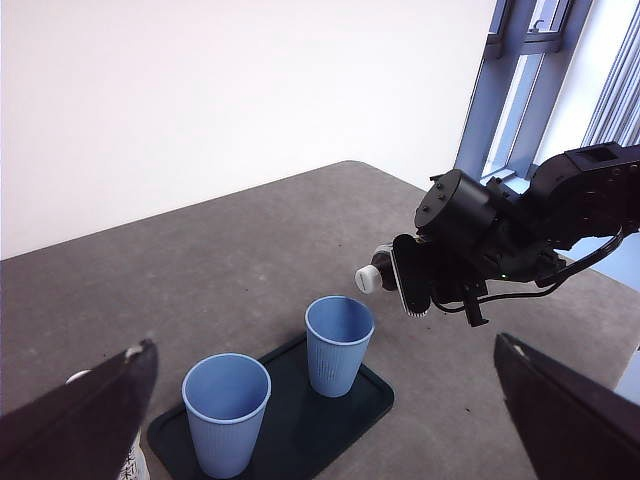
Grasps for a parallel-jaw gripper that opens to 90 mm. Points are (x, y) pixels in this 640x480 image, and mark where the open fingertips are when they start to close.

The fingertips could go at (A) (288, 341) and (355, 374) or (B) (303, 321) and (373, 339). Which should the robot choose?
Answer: B

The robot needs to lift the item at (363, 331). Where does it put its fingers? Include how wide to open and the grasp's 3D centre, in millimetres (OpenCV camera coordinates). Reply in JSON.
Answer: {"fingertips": [[300, 329], [373, 343]], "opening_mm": 90, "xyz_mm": [11, 118, 556]}

